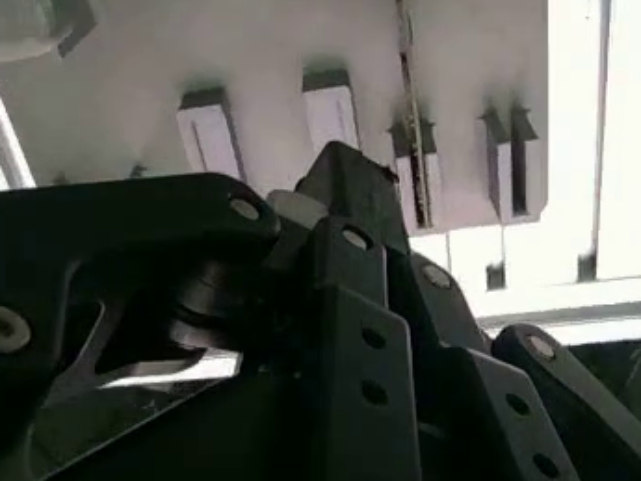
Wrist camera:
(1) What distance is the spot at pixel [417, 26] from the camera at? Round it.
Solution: 26 centimetres
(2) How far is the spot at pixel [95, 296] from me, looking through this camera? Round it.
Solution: 10 centimetres
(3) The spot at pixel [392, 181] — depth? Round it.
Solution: 16 centimetres
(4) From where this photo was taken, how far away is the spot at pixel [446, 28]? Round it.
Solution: 26 centimetres
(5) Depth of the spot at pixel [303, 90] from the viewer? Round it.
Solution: 27 centimetres
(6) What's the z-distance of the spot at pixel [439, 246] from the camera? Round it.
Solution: 32 centimetres
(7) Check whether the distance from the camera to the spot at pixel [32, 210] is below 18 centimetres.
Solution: Yes
